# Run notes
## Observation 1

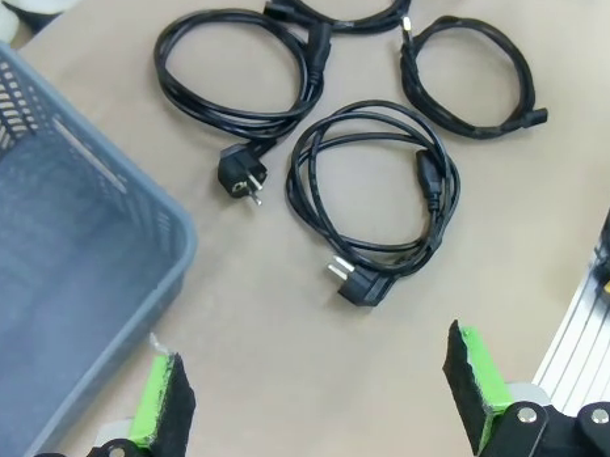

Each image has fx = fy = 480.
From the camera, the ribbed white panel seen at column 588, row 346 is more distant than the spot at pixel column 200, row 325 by 23 cm.
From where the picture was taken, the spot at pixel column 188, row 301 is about 37 cm away.
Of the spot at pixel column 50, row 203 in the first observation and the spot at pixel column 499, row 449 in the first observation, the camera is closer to the spot at pixel column 499, row 449 in the first observation.
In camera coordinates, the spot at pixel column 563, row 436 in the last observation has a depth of 9 cm.
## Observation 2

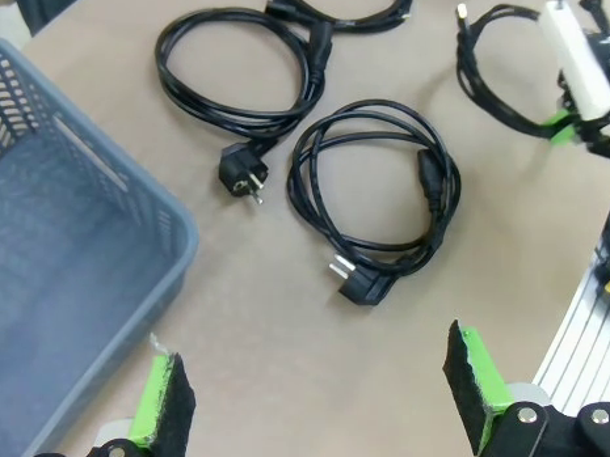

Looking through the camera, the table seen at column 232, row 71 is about 43 cm away.
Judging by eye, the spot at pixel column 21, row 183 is 36 cm from the camera.
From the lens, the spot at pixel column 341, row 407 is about 37 cm away.
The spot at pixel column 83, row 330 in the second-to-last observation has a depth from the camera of 35 cm.
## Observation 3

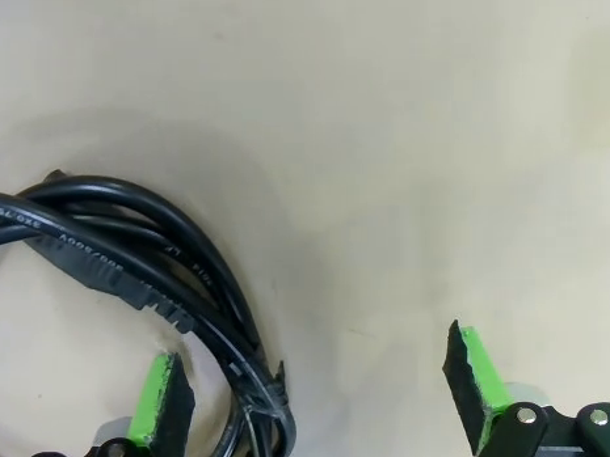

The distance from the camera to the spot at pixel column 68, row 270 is 12 cm.
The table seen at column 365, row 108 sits 14 cm from the camera.
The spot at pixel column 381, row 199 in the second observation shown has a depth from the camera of 43 cm.
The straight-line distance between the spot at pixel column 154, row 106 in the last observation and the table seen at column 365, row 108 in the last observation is 6 cm.
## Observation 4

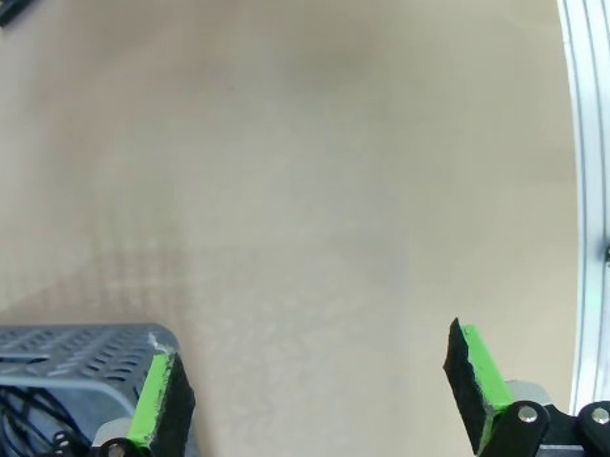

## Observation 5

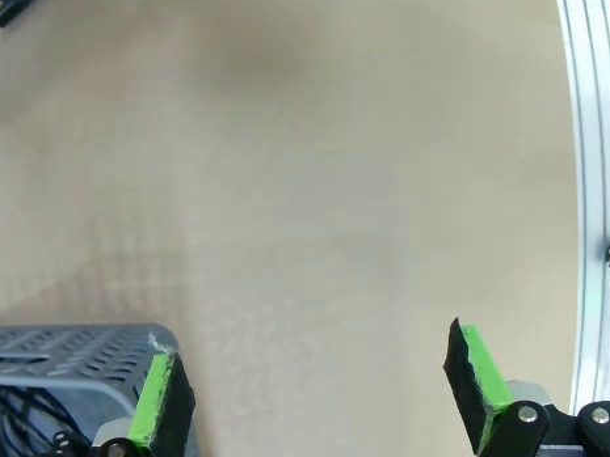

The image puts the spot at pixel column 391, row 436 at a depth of 35 cm.
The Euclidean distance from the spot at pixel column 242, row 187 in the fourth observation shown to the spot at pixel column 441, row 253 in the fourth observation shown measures 15 cm.
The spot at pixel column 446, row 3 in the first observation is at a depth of 51 cm.
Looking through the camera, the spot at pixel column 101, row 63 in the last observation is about 31 cm away.
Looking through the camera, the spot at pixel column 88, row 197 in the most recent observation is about 32 cm away.
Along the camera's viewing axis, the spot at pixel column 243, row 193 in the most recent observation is 32 cm out.
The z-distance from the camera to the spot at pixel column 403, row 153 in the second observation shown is 44 cm.
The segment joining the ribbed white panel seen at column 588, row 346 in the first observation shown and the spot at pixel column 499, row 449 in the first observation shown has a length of 65 cm.
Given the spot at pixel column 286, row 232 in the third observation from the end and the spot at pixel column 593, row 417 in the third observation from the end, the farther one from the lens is the spot at pixel column 286, row 232 in the third observation from the end.
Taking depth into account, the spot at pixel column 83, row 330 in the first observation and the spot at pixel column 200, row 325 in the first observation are 10 cm apart.
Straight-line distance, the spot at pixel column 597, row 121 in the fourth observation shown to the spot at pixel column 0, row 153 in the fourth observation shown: 59 cm.
